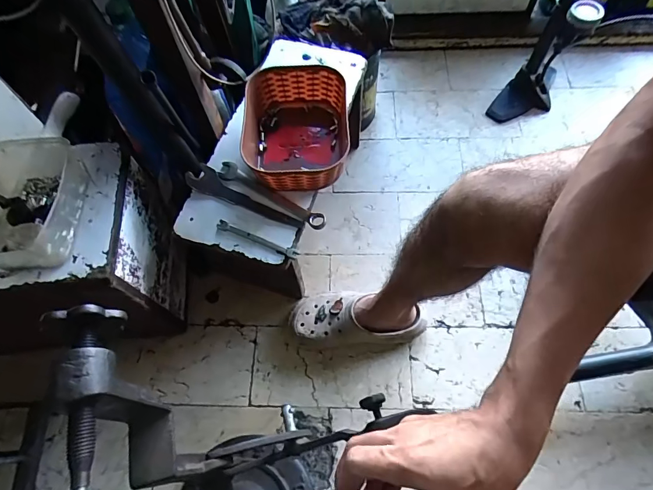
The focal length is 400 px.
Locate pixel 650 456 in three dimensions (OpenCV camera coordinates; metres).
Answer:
(0.545, 0.356, 0.672)

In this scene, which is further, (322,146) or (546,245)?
(322,146)

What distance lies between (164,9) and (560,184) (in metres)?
0.460

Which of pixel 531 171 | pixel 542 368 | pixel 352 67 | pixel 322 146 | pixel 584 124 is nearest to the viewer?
pixel 542 368

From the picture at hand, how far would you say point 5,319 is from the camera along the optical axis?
2.472ft

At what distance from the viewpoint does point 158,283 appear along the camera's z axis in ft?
2.253

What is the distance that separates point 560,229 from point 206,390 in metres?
0.662

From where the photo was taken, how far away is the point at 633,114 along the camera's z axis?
0.268 meters

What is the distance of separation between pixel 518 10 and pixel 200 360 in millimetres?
1168

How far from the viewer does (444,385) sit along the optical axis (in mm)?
734

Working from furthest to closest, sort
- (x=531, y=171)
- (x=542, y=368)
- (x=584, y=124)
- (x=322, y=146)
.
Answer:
1. (x=584, y=124)
2. (x=322, y=146)
3. (x=531, y=171)
4. (x=542, y=368)

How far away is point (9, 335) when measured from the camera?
76.0 centimetres

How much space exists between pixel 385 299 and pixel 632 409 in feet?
1.610

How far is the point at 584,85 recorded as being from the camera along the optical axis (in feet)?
3.357

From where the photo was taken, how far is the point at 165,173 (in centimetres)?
66.0

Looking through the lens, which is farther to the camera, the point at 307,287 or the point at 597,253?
the point at 307,287

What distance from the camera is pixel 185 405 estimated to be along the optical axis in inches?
28.69

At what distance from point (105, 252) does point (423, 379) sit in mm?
572

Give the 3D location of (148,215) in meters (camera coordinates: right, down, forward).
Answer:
(-0.299, -0.050, 0.671)

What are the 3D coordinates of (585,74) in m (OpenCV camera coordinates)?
(0.669, -0.441, 1.031)

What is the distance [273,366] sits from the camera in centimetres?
76.0

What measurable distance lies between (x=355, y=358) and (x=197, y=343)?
1.019ft

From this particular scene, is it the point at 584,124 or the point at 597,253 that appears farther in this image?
the point at 584,124
